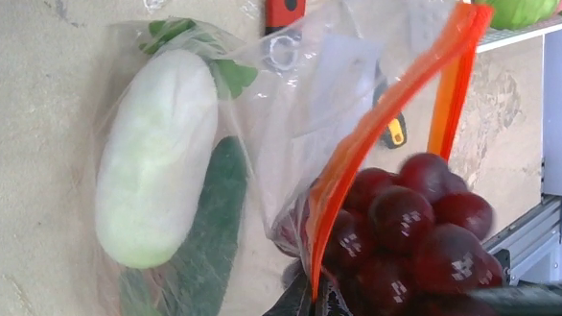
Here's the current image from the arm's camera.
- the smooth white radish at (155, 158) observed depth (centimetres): 22.8
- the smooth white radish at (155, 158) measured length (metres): 0.135
